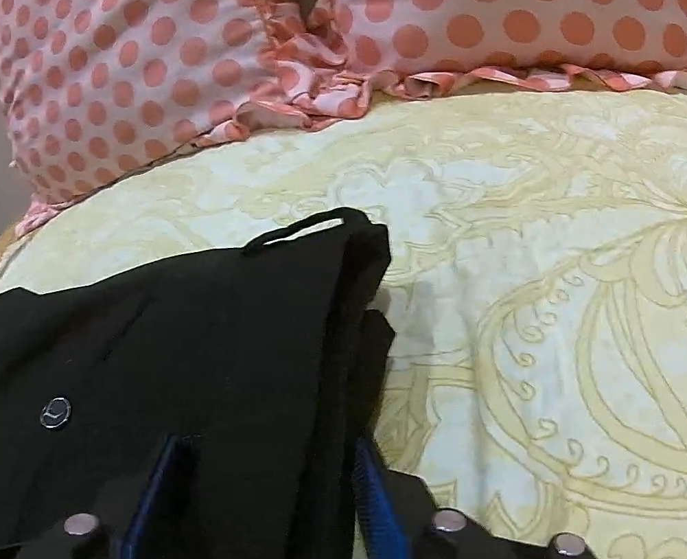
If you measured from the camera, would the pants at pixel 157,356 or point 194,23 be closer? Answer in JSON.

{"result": "pants at pixel 157,356"}

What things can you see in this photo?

I can see a folded black garment, a patterned bed cover, polka-dot pillows with ruffled edges, and the gripper's fingers.

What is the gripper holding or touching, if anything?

Apparently the black garment

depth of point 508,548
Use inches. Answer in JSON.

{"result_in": 2.6}

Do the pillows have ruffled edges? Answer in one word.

Yes

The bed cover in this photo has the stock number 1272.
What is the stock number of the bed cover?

The bed cover's stock number is 1272.

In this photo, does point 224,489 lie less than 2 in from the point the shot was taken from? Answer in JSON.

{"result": false}

